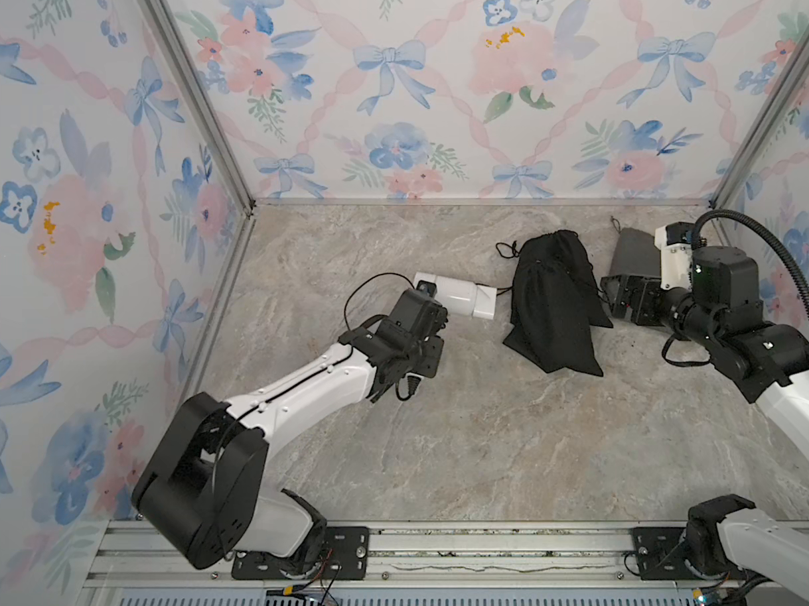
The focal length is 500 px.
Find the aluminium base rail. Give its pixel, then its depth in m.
(360, 573), 0.742 m
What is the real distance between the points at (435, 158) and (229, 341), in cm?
59.5
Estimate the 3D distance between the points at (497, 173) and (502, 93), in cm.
21.4
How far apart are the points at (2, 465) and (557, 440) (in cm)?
77.5
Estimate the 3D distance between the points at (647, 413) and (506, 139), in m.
0.636
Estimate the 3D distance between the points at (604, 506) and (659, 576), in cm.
11.5
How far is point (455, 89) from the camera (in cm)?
103.8
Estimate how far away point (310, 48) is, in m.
0.959
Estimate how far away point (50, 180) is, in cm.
64.6
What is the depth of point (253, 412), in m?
0.471
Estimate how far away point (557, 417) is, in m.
0.895
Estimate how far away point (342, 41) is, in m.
0.949
